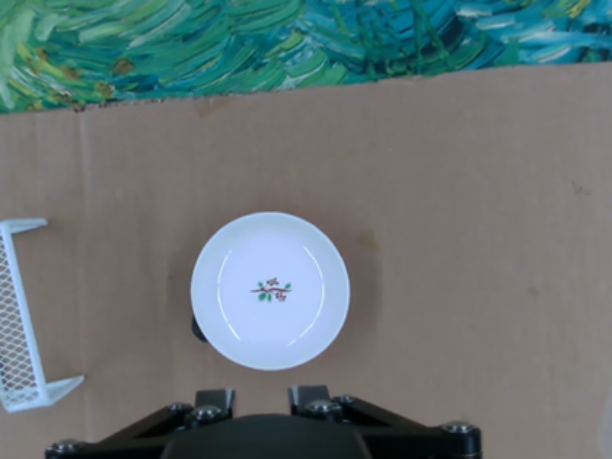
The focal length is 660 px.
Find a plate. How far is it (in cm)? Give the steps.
Location: (271, 289)
Endpoints: (191, 291), (348, 291)
Apparent size = 348 - 191 = 157 px
Physical size ≈ 10.3 cm
Depth = focal length × physical size / apparent size = 660 × 10.3 / 157 = 43.3 cm
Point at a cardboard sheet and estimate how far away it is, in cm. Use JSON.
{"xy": [485, 181], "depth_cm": 43.1}
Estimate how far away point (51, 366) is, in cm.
46.0
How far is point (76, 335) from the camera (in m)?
0.458
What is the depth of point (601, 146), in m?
0.425
